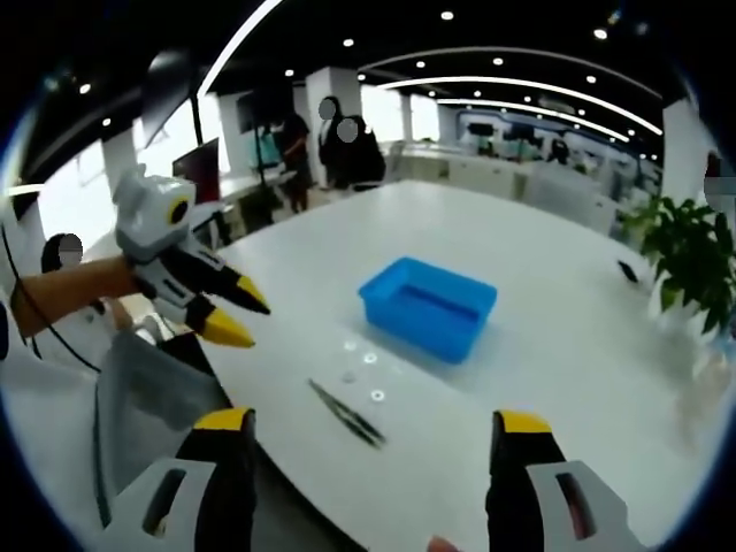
Which of these is closer to the viewer: the spot at pixel column 224, row 144 or the tweezers at column 345, row 415?

Looking at the spot at pixel column 224, row 144 and the tweezers at column 345, row 415, what sits nearer the lens is the tweezers at column 345, row 415.

Next, the distance between the spot at pixel column 247, row 207 and the tweezers at column 345, row 415. Give it in m.

The segment joining the spot at pixel column 247, row 207 and the tweezers at column 345, row 415 has a length of 2.83 m.

Say the depth of the spot at pixel column 383, row 328. Give it in m.

The distance from the camera to the spot at pixel column 383, row 328 is 0.35 m.

